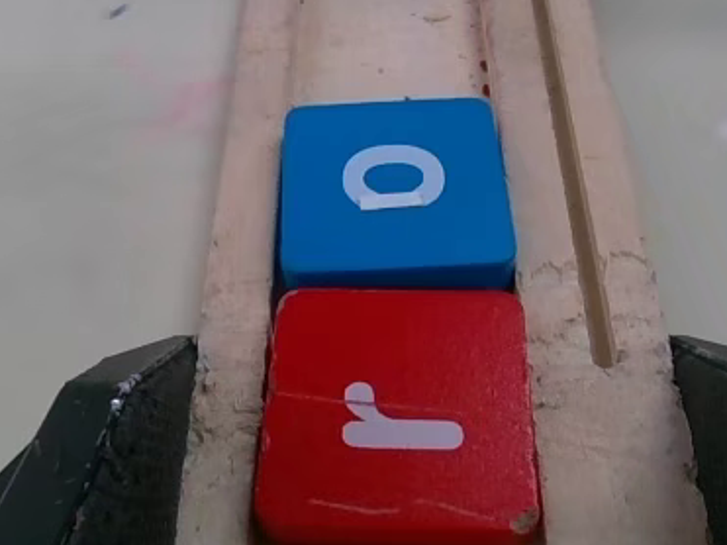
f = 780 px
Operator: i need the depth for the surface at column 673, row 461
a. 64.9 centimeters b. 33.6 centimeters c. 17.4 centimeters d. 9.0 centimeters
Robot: d
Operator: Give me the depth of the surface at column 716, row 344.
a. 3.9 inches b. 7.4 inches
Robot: a
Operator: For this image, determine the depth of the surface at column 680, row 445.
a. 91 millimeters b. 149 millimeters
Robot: a
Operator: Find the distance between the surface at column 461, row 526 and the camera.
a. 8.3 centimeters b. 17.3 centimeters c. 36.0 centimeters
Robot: a
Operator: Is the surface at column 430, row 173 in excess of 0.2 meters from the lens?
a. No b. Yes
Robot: a
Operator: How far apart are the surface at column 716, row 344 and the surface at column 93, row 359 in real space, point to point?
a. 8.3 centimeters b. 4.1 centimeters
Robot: a
